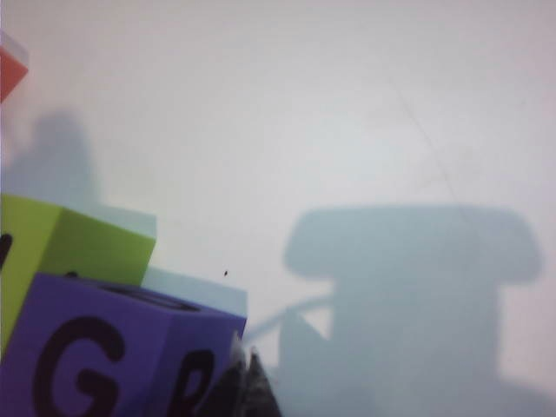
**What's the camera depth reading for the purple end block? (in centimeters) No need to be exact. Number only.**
11

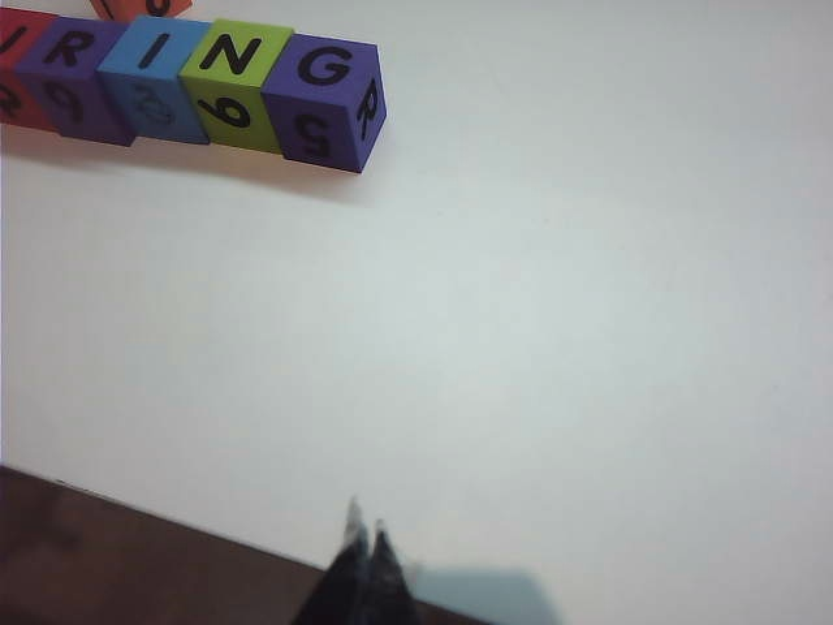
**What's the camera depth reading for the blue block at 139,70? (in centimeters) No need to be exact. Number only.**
33

